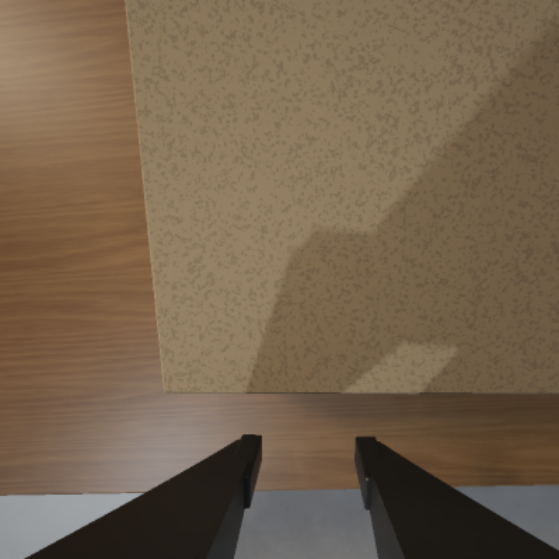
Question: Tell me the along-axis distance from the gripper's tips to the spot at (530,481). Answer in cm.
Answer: approx. 3.4 cm

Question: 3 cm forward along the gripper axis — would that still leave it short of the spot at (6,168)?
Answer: yes

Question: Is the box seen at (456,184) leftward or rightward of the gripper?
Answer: right

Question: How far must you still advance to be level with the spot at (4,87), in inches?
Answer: approx. 1.7 in

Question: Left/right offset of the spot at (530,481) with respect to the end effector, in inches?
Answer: 3.6 in right

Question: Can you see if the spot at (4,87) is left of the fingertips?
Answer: yes

